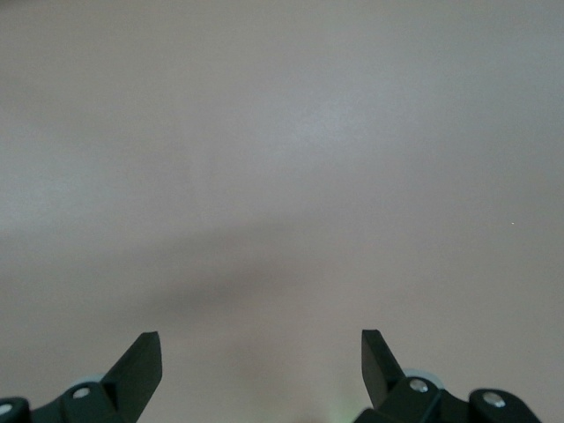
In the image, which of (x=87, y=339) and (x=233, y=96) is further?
(x=87, y=339)

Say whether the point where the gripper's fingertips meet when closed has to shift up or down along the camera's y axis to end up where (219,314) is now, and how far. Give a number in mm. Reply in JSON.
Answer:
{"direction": "down", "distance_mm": 138}

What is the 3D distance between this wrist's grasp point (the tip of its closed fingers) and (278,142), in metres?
0.497

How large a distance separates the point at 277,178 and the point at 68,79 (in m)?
0.418

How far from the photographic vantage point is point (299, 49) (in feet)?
1.967

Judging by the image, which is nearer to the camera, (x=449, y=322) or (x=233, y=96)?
(x=233, y=96)

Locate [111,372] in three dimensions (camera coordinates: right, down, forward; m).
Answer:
(-0.062, 0.057, 0.121)

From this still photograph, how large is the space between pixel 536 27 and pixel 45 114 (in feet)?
2.914

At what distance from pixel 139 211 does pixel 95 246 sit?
0.111 meters

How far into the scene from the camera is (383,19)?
59.0 cm

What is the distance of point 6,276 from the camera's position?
2.156ft

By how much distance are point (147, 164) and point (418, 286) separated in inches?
22.07

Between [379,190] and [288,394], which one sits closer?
[379,190]

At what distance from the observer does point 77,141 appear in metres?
0.625

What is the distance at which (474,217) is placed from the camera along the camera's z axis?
0.634 meters

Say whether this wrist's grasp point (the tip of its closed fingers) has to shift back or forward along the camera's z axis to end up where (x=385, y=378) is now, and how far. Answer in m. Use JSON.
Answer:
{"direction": "back", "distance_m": 0.049}

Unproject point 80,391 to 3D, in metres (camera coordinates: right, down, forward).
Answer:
(-0.067, 0.059, 0.110)

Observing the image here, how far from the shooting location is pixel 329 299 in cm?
66.0

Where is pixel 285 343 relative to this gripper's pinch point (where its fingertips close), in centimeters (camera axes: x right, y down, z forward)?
(1.2, 19.8, 50.9)

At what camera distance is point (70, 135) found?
2.046ft

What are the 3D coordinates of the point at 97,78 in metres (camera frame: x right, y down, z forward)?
(-0.337, -0.242, 0.610)

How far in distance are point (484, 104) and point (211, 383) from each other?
2.440ft

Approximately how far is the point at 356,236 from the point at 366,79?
284 millimetres

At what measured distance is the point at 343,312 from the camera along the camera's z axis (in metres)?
0.662

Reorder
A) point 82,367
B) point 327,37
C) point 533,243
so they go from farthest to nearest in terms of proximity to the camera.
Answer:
point 82,367 > point 533,243 > point 327,37

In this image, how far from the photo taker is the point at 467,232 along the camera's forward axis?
63.7 cm

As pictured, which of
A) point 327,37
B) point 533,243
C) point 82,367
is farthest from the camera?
point 82,367
